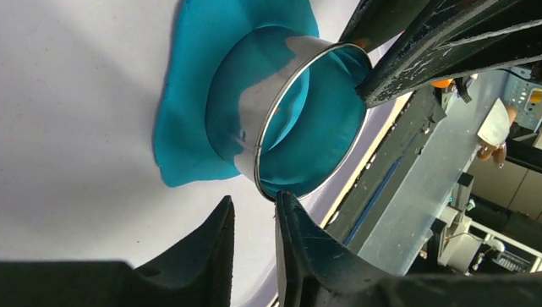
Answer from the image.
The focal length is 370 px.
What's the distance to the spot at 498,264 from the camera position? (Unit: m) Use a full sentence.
The camera is separated from the spot at 498,264 by 0.990 m.
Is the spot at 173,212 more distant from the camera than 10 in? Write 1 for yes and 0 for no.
0
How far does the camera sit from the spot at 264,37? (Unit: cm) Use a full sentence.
The estimated depth of the spot at 264,37 from the camera is 14.7 cm.
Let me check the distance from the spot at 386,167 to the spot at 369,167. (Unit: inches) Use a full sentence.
The distance separating the spot at 386,167 and the spot at 369,167 is roughly 1.8 in.
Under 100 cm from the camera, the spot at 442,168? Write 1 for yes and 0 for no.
1
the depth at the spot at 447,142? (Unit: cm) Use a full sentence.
The distance from the camera to the spot at 447,142 is 56.5 cm.
